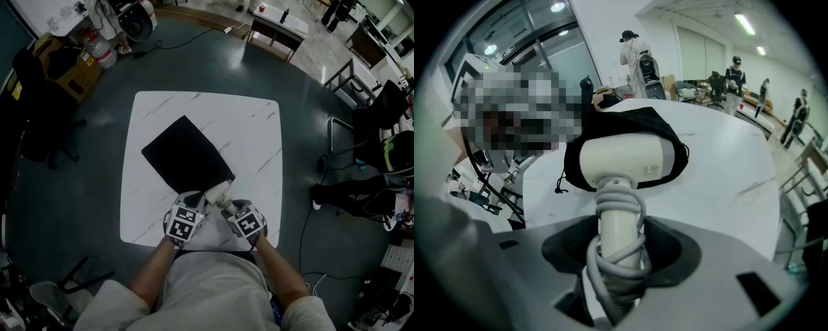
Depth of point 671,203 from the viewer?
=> 135 mm.
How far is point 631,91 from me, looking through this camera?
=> 1712 mm.
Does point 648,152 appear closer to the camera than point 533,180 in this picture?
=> Yes.
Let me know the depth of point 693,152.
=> 178 mm.
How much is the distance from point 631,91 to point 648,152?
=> 2240 mm.
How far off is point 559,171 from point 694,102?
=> 3670 mm.
